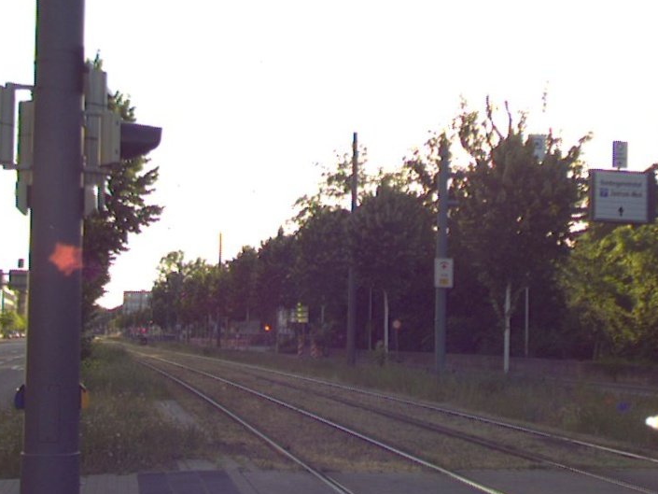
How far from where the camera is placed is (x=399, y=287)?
33763 millimetres

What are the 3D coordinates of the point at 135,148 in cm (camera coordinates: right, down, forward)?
(-145, -71, 694)

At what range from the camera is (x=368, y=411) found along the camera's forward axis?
19084 millimetres

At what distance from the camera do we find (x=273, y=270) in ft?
173

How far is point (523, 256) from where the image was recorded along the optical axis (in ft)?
79.8

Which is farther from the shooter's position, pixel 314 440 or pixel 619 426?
pixel 619 426

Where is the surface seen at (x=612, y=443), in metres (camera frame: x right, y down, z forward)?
(4.17, 2.83, 13.90)

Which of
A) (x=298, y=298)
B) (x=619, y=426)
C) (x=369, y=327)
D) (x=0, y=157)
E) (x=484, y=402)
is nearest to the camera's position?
(x=0, y=157)

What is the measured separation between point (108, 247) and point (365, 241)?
14.2 m

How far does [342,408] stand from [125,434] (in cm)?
1028

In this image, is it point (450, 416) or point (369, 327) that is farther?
point (369, 327)

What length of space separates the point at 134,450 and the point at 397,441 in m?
4.62

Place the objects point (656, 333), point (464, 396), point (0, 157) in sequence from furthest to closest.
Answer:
point (656, 333), point (464, 396), point (0, 157)

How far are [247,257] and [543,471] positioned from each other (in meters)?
53.9

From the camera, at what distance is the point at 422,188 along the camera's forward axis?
57448mm

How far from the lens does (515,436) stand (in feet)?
48.8

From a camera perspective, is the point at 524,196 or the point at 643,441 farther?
the point at 524,196

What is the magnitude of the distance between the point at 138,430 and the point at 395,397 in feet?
47.6

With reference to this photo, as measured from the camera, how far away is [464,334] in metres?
57.6

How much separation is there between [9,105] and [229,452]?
18.3ft

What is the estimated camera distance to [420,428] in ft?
51.7

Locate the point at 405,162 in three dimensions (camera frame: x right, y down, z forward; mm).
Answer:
(4706, -5132, 59466)

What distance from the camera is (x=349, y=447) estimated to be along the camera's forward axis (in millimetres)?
12698
